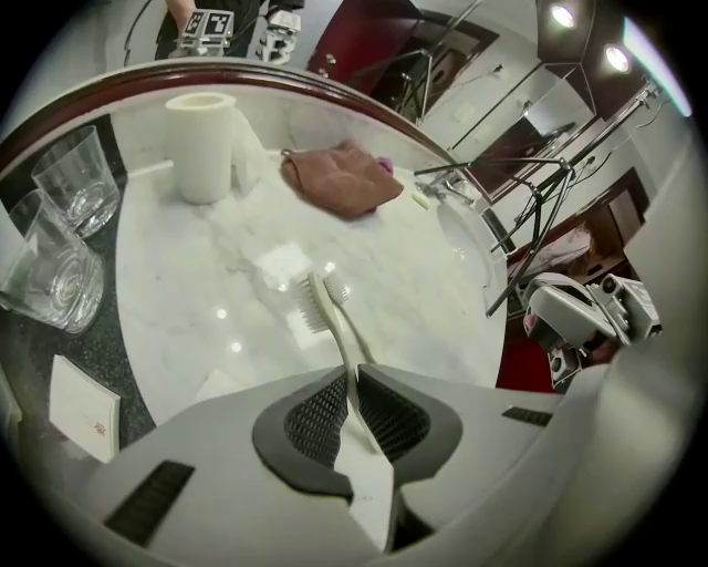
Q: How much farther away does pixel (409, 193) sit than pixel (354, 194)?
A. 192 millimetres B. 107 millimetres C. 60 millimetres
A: A. 192 millimetres
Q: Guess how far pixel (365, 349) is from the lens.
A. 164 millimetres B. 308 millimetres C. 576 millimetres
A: A. 164 millimetres
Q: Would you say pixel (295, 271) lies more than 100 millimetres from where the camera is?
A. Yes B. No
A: A. Yes
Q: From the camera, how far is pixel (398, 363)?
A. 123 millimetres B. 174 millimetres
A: B. 174 millimetres
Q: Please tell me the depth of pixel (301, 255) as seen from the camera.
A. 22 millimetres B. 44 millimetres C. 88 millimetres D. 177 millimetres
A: D. 177 millimetres
